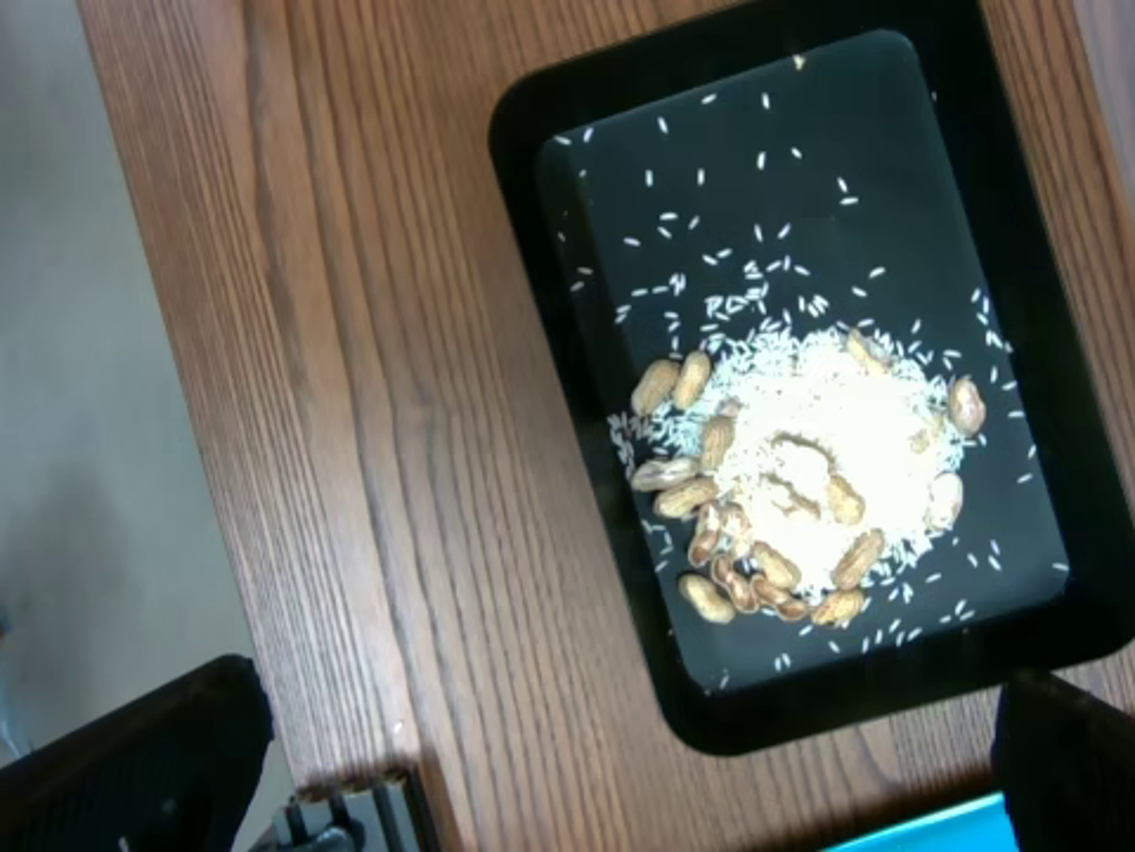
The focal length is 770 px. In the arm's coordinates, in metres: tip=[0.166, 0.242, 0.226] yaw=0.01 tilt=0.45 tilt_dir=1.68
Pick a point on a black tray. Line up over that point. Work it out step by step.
Black tray: at (892, 110)
Spot straight below the gripper: (658, 502)
Gap right in the image ≈ 0.097 m
Gap up in the image ≈ 0.163 m
Image right, in the arm's axes = (cos(yaw), sin(yaw)) = (cos(0.01), sin(0.01)) = (1.000, 0.010)
Image up, in the arm's axes = (-sin(yaw), cos(yaw)) = (-0.010, 1.000)
Move = gap right × image right + gap up × image up = 0.097 × (1.000, 0.010) + 0.163 × (-0.010, 1.000) = (0.095, 0.164) m
Goal = tip + move = (0.166, 0.242) + (0.095, 0.164) = (0.261, 0.406) m
Length of the move = √(0.095² + 0.164²) = 0.190 m
Lined up already (within 0.02 m)? 0.190 ≥ 0.02, so no
